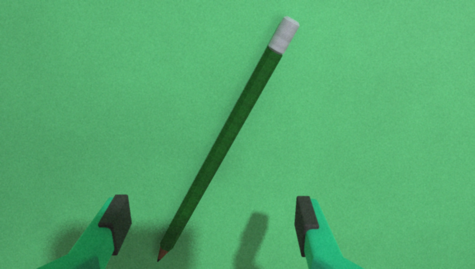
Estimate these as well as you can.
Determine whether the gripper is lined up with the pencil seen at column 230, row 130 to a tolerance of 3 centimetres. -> Yes
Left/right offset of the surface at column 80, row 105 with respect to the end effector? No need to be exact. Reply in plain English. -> 6 centimetres left or so.
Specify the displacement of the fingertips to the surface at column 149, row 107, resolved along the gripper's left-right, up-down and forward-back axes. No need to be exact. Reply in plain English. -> To get to the surface at column 149, row 107: 3 centimetres left, 3 centimetres up and 4 centimetres forward.
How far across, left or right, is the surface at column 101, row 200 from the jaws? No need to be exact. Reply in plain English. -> Best guess: 6 centimetres left.
